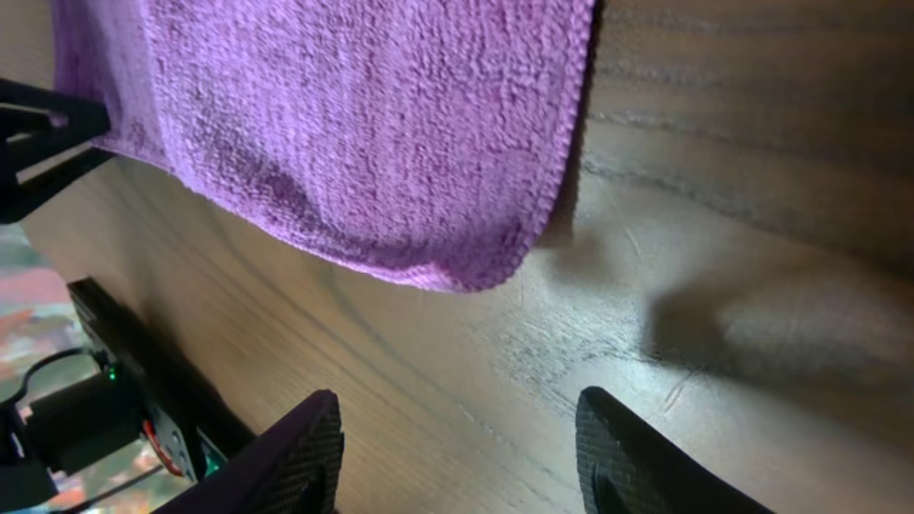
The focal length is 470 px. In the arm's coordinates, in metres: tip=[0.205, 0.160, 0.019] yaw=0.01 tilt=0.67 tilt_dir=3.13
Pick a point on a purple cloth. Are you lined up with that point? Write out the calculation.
Purple cloth: pixel (363, 120)
Where the gripper would land if it went straight down: (537, 346)
Error right in the picture ≈ -0.057 m
Error up in the picture ≈ 0.053 m
Picture right, in the arm's axes = (cos(yaw), sin(yaw)) = (cos(0.01), sin(0.01)) = (1.000, 0.010)
Picture up, in the arm's axes = (-sin(yaw), cos(yaw)) = (-0.010, 1.000)
Move = error right * picture right + error up * picture up = -0.057 * (1.000, 0.010) + 0.053 * (-0.010, 1.000) = (-0.058, 0.052) m
New position = tip + move = (0.205, 0.160) + (-0.058, 0.052) = (0.147, 0.212) m
Distance to move = sqrt((-0.058)^2 + 0.052^2) = 0.078 m
Lined up (within 0.02 m)? 0.078 >= 0.02, so no
